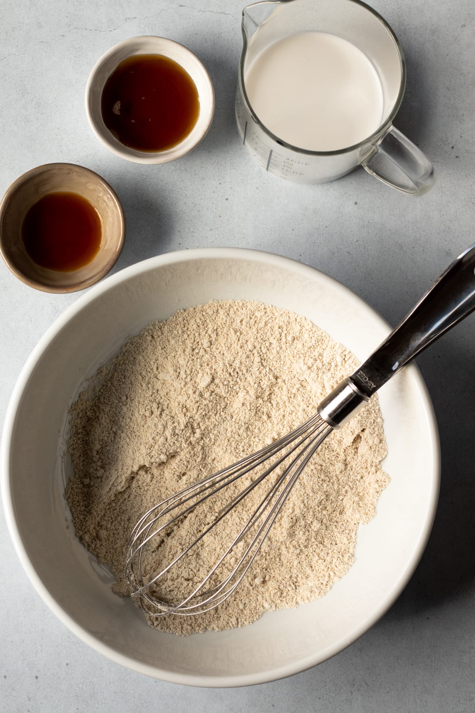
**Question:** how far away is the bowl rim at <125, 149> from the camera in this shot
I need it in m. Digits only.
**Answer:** 0.421

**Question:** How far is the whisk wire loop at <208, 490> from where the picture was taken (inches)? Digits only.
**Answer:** 16.0

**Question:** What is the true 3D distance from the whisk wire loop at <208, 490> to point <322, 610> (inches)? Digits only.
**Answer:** 3.7

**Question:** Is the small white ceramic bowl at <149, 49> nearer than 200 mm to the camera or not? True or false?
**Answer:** false

